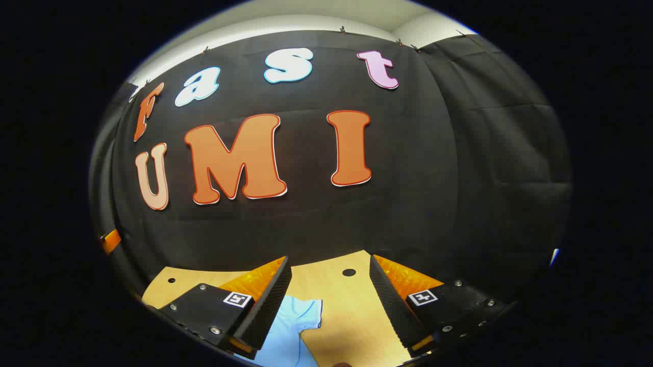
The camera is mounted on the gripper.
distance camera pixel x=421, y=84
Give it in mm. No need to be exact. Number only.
541
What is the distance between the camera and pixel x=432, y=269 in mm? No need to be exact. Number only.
539
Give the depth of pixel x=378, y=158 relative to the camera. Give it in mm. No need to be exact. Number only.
620
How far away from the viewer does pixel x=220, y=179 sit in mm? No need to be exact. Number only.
469
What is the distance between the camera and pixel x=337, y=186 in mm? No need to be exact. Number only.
590
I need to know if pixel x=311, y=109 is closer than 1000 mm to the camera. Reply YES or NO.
YES.
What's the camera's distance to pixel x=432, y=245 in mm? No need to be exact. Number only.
562
